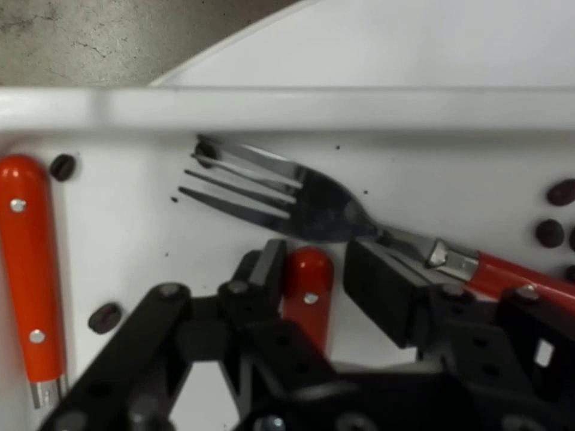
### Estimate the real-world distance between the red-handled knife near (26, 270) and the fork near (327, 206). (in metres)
0.106 m

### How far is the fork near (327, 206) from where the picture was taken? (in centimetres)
15.3 cm

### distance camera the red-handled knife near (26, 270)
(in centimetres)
15.0 cm

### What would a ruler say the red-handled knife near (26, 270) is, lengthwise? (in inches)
3.3 in

